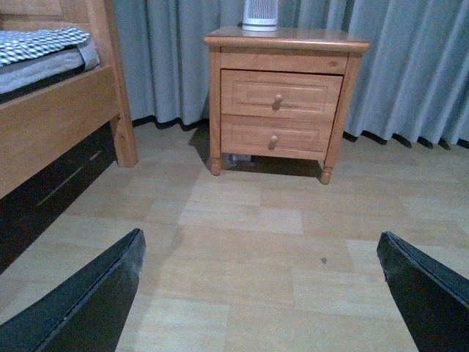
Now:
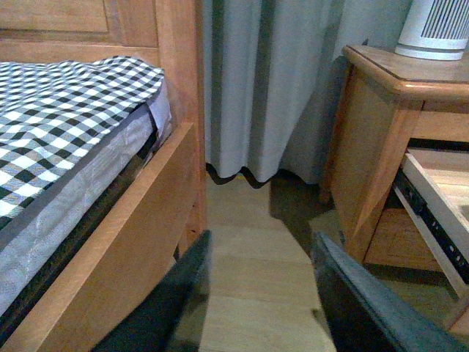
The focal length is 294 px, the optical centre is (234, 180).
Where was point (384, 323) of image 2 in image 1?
on the gripper
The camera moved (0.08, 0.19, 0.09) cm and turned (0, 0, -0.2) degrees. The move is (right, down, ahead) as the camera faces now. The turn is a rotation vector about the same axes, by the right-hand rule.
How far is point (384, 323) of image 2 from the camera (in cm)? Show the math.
Match in image 1: it moves with the camera, so can't triangulate
Depth by eye ≈ 6.2 cm
